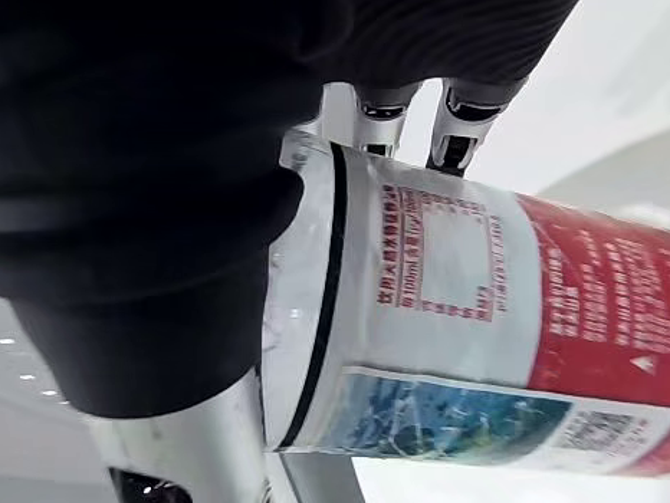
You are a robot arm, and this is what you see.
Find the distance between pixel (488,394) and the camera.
about 8.7cm
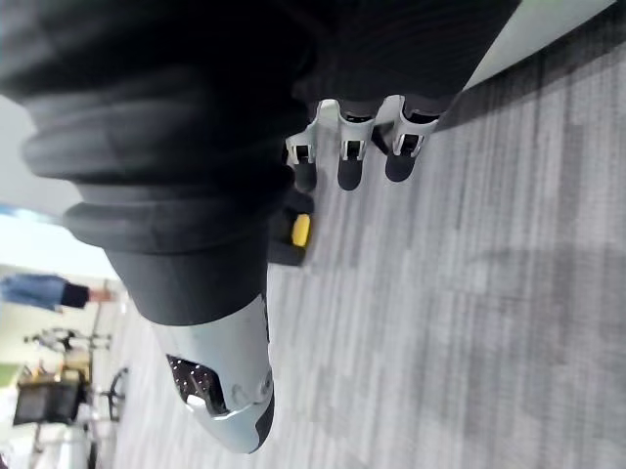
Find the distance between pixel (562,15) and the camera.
about 36.9cm
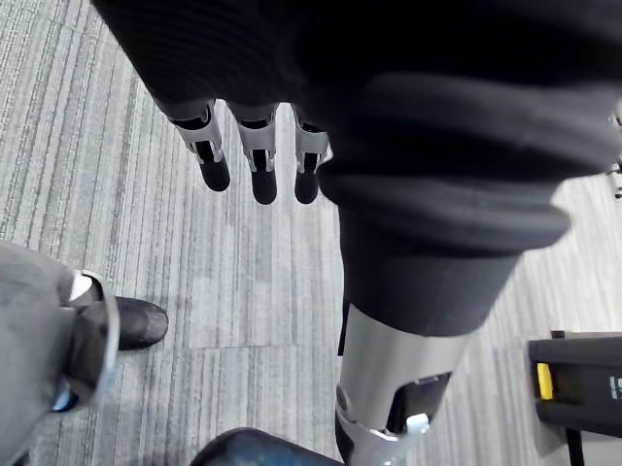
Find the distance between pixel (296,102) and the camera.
about 7.1cm
